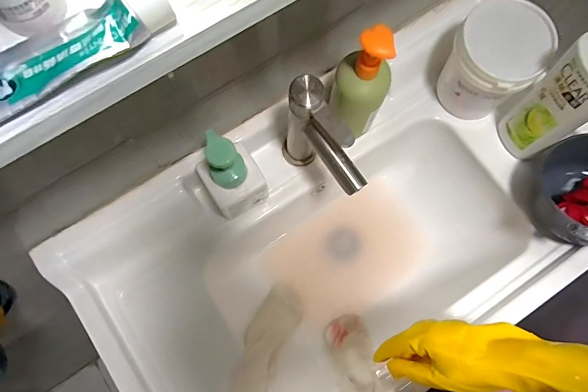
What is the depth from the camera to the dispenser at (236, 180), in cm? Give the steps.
Edges: (207, 130), (254, 206)
Real size across the line of sight ≈ 12.1 cm
Size in pixels = √((254 - 207)² + (206 - 130)²) = 89 px
Focal length ≈ 370 px
Depth = focal length × real size / size in pixels = 370 × 12.1 / 89 = 50.3 cm
